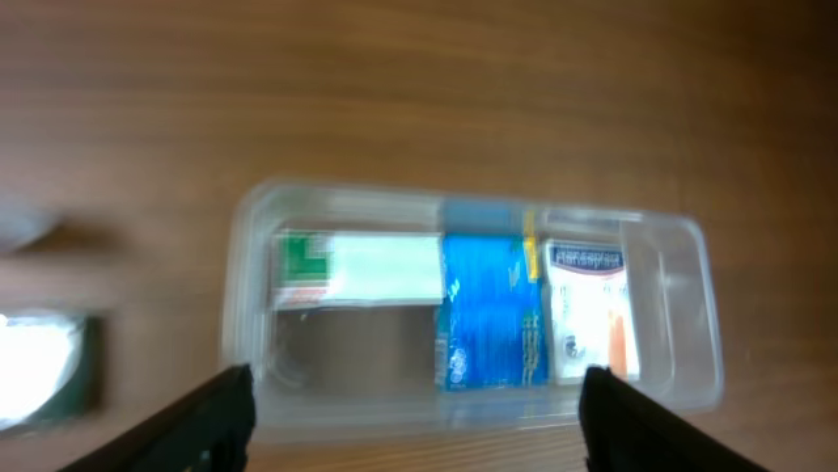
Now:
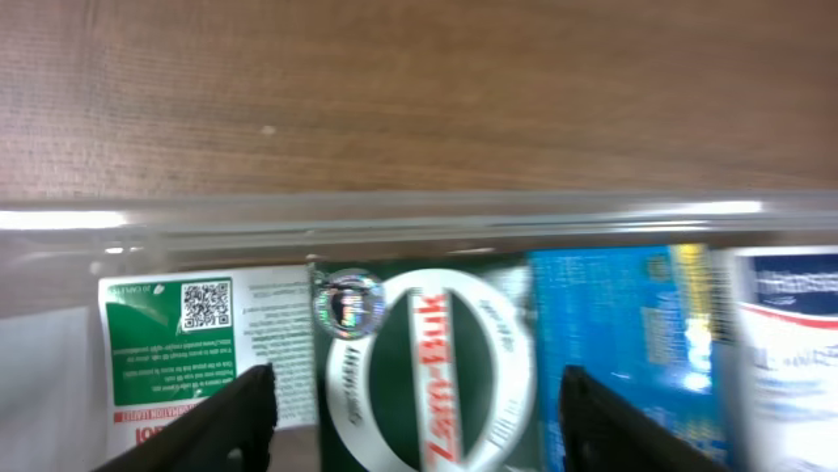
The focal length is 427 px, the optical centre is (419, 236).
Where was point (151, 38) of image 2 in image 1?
[252, 179]
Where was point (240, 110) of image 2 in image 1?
[298, 210]
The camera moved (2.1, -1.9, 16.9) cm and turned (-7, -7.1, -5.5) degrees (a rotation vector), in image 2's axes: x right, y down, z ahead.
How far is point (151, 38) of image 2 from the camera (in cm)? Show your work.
Match in image 1: (252, 179)
Lens distortion: small
Corrected for the turn = (252, 179) rotated by (7, 7.1, 5.5) degrees = (316, 115)
Shift in x = 316 − 151 = 165 px
Pixels from centre = 316 − 419 = -103 px
Depth = (focal length × move right − pixels from centre × move ahead) ÷ shift = (427 × 2.1 − (-103) × 16.9) ÷ 165 = (896.7 − (-1740.7)) ÷ 165 = 2637.4 ÷ 165 = 16.0 cm
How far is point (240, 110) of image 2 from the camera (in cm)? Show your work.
Match in image 1: (298, 210)
Lens distortion: small
Corrected for the turn = (298, 210) rotated by (7, 7.1, 5.5) degrees = (357, 149)
Shift in x = 357 − 240 = 117 px
Pixels from centre = 357 − 419 = -62 px
Depth = (focal length × move right − pixels from centre × move ahead) ÷ shift = (427 × 2.1 − (-62) × 16.9) ÷ 117 = (896.7 − (-1047.8)) ÷ 117 = 1944.5 ÷ 117 = 16.6 cm
